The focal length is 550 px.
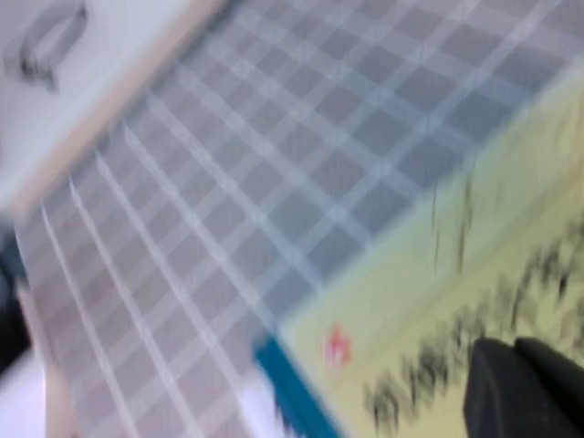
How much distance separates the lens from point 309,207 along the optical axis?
0.35 meters

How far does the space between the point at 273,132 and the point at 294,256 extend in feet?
0.35

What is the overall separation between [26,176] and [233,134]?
0.24 meters

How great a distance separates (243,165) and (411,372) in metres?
0.23

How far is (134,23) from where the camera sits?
55.7 cm

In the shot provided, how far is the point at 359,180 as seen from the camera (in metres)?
0.34

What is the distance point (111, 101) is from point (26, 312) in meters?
0.22

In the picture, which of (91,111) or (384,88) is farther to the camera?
(91,111)

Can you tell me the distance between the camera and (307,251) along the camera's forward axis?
342 mm

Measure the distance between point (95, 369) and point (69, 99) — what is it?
0.28 metres

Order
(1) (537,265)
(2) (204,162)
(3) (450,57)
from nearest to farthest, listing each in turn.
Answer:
(1) (537,265) < (3) (450,57) < (2) (204,162)

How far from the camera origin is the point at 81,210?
1.662ft

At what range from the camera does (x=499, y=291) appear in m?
0.22

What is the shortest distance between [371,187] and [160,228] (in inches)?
7.21

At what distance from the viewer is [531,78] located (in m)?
0.31

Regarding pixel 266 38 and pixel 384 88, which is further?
pixel 266 38

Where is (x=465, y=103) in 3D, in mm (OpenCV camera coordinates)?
(106, -72, 323)

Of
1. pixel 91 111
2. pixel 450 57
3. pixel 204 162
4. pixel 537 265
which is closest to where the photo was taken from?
pixel 537 265

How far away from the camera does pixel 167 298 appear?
15.64 inches

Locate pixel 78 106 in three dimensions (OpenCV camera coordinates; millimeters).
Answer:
(-206, -120, 551)

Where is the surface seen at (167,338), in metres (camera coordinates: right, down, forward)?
(-0.081, 0.078, 0.381)

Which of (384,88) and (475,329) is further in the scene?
(384,88)

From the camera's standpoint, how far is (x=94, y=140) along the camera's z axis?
0.55 metres
